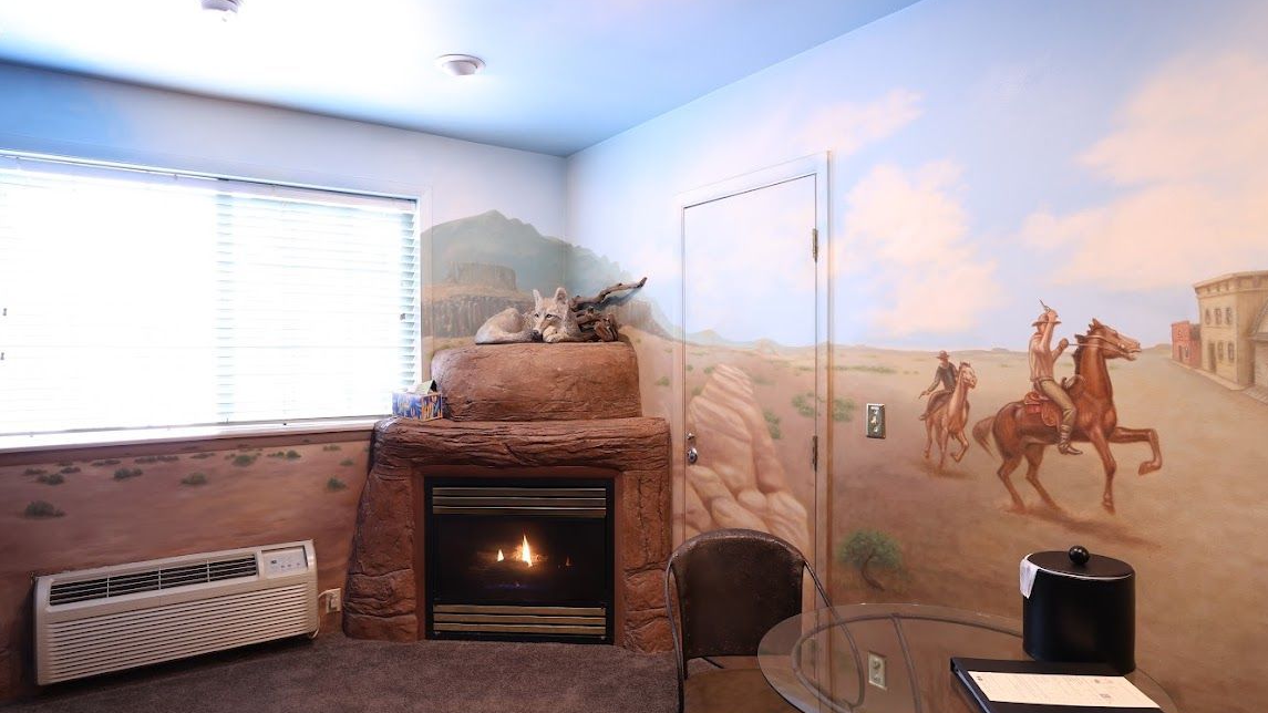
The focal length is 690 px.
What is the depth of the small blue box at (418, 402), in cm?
356.8
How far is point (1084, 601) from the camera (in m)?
1.536
